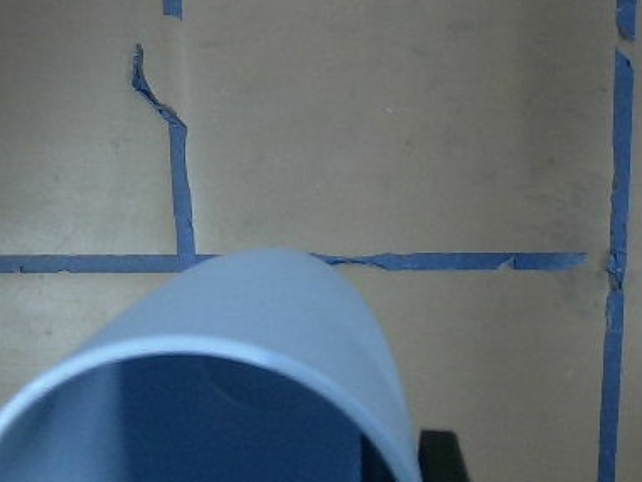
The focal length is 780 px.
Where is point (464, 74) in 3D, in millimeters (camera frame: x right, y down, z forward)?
(76, -88, 405)

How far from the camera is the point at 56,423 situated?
0.18m

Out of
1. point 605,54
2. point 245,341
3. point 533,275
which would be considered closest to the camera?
point 245,341

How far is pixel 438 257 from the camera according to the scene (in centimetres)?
42.9

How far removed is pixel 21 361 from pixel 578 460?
326 millimetres

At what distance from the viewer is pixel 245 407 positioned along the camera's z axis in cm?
24.3

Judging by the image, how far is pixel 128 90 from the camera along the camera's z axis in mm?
421

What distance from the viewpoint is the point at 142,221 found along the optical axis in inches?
17.22

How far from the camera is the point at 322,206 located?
42.7 cm

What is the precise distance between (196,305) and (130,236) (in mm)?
273

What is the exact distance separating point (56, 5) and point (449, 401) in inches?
12.05

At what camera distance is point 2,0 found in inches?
16.34

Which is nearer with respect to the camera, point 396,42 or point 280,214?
point 396,42

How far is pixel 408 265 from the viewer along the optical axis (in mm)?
431

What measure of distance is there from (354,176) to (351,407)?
29.2 centimetres

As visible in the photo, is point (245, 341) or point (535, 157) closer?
point (245, 341)

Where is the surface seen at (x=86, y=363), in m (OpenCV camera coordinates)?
(-0.043, 0.022, 0.147)

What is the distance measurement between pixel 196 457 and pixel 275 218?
8.81 inches

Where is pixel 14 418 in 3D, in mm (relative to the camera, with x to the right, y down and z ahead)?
(-59, 34, 154)

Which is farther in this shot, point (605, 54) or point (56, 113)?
point (56, 113)

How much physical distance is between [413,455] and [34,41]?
0.36 m

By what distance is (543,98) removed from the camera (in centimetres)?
40.5

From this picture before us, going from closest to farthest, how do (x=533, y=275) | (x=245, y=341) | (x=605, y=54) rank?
(x=245, y=341), (x=605, y=54), (x=533, y=275)
